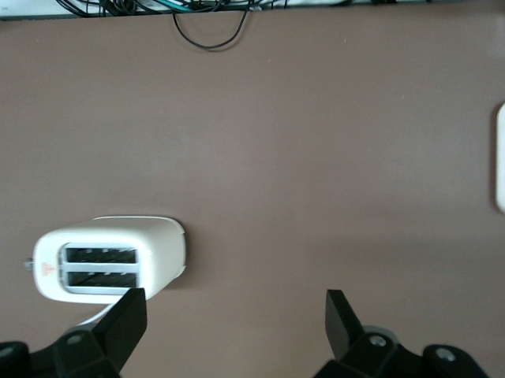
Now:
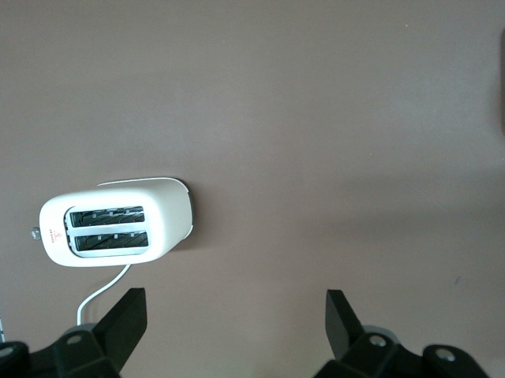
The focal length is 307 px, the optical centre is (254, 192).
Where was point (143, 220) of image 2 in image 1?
[135, 260]
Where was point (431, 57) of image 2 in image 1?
[424, 123]
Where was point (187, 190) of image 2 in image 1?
[182, 231]
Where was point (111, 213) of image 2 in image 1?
[105, 249]
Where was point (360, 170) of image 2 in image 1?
[353, 224]
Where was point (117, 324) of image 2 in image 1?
on the gripper
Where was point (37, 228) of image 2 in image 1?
[31, 259]
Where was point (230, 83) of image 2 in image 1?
[233, 132]
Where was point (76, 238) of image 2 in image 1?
[68, 273]
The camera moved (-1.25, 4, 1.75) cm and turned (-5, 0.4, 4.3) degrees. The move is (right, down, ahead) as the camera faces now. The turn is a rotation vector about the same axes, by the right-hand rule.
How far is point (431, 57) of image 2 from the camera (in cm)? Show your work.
In image 1: (424, 123)
Lens distortion: small
Without the rotation = (424, 123) rotated by (5, -0.4, -4.3) degrees = (419, 82)
Parallax in y = 82 - 57 = 25 px
Pixels from centre = 82 - 192 = -110 px
Depth = (focal length × move down - pixels from centre × move ahead) / parallax = (307 × 4 - (-110) × 1.75) / 25 = (1228 - (-192.5)) / 25 = 1420.5 / 25 = 56.8 cm
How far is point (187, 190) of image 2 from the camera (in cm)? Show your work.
In image 1: (182, 231)
Lens distortion: small
Without the rotation = (182, 231) rotated by (5, -0.4, -4.3) degrees = (182, 209)
Parallax in y = 209 - 190 = 19 px
Pixels from centre = 209 - 192 = 17 px
Depth = (focal length × move down - pixels from centre × move ahead) / parallax = (307 × 4 - 17 × 1.75) / 19 = (1228 - 29.75) / 19 = 1198.25 / 19 = 63.1 cm
